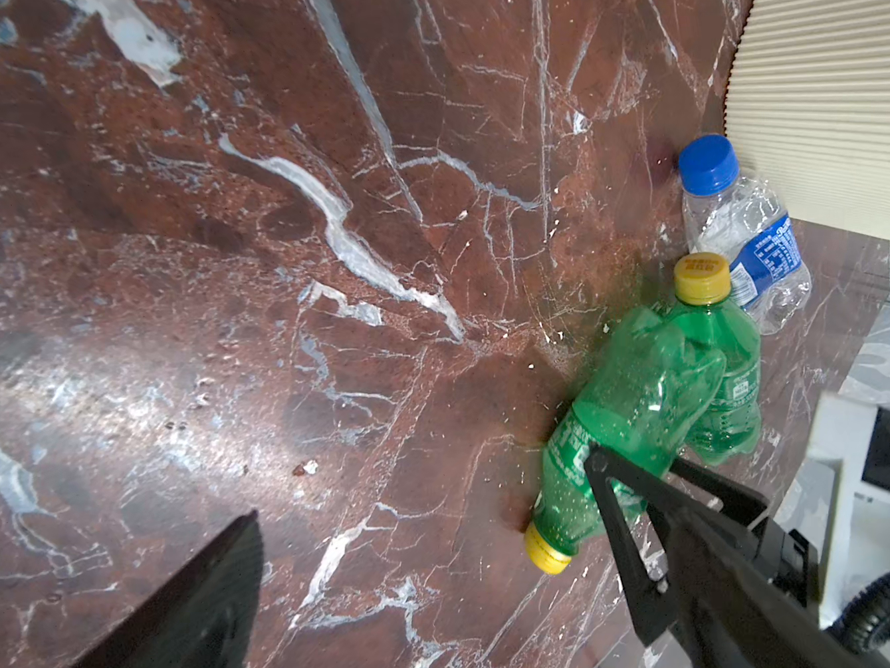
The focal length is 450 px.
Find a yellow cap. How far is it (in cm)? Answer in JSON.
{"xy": [703, 285], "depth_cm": 26.5}
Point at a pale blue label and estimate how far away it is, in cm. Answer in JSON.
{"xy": [770, 258], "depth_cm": 29.8}
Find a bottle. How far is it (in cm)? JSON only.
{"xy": [734, 213], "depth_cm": 28.3}
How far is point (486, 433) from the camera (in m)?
0.247
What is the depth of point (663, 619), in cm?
20.0
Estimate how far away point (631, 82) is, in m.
0.240
